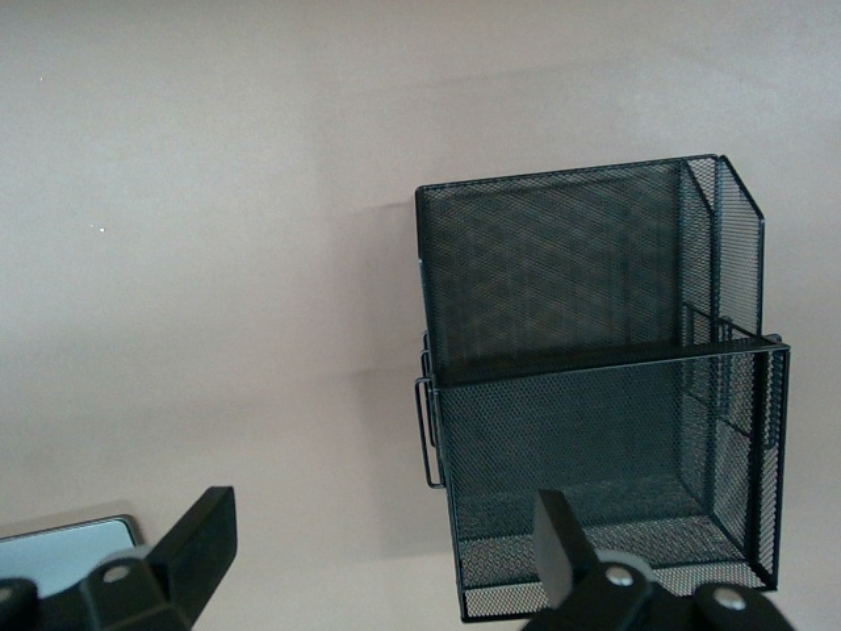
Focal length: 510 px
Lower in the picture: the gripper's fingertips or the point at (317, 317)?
the gripper's fingertips
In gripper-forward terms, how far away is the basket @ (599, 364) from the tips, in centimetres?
about 18.7 centimetres
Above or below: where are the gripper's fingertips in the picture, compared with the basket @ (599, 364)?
below
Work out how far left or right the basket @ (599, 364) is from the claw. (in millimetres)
134 millimetres right
